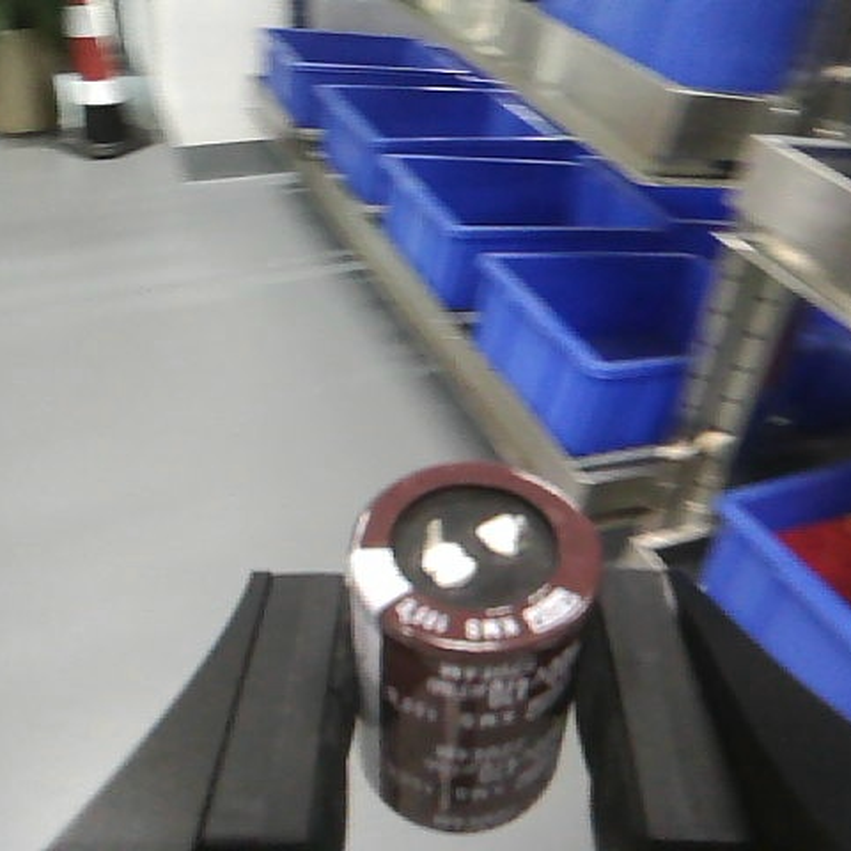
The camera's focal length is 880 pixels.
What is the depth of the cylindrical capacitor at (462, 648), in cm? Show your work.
Actual size ≈ 2.8 cm
Edge pixels: (355, 648), (578, 648)
Size in the image = 578 − 355 = 223 px
Depth = focal length × actual size ÷ size in the image = 880 × 2.8 ÷ 223 = 11.0 cm
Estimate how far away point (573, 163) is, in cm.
194.9
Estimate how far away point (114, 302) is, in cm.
206.6
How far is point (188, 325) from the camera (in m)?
2.014
